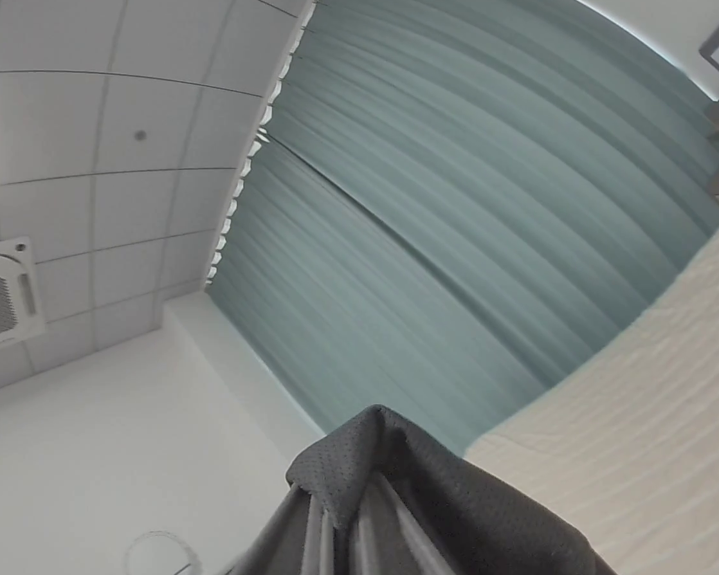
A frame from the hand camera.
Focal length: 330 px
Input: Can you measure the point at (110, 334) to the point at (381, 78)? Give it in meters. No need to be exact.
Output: 3.00 meters
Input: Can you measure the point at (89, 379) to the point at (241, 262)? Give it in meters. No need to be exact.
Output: 1.75 meters
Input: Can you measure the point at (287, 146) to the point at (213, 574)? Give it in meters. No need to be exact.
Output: 3.14 meters
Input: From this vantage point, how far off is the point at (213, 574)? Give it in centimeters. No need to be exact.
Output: 176 centimeters
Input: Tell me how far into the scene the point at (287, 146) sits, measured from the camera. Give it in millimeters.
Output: 2257 millimeters
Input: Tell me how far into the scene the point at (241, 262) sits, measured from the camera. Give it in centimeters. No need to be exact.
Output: 281 centimeters
